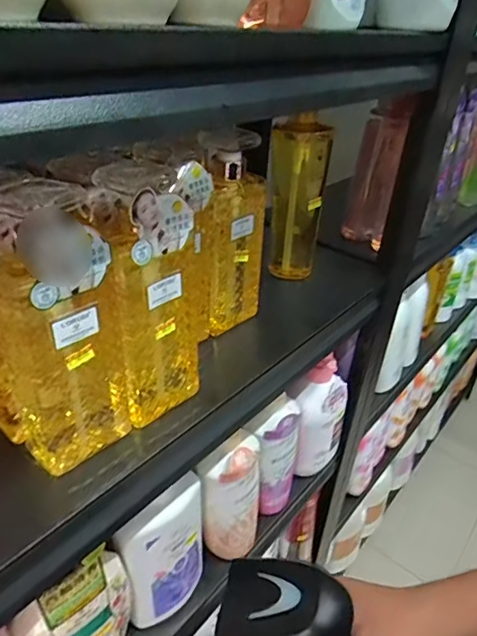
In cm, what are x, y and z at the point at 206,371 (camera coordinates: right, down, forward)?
(-3.3, 5.4, 49.4)

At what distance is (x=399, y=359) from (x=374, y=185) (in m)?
0.384

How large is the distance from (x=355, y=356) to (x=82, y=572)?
0.558 m

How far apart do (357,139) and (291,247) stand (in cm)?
32.5

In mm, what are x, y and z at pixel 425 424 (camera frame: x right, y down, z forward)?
(726, 413, 1895)

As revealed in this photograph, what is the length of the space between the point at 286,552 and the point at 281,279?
615mm

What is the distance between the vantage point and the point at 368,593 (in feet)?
1.342

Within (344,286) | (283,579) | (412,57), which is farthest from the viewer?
(344,286)

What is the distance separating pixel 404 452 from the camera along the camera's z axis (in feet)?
5.763

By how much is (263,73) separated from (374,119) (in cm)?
46.8

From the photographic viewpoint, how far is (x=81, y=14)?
251 millimetres

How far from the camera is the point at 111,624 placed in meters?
0.523

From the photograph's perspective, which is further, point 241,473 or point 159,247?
point 241,473

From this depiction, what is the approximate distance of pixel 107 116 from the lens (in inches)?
9.76

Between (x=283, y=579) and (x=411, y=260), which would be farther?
(x=411, y=260)

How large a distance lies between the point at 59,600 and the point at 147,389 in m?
0.214

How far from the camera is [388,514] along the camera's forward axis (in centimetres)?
174.1

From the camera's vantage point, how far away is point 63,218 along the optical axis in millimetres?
300

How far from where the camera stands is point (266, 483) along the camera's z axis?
2.296 ft

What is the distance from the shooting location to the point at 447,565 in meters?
1.645

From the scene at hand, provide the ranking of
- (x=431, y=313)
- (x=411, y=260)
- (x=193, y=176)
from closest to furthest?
(x=193, y=176) < (x=411, y=260) < (x=431, y=313)

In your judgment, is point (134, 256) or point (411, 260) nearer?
point (134, 256)

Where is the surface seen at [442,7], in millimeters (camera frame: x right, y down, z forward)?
(205, -311, 490)
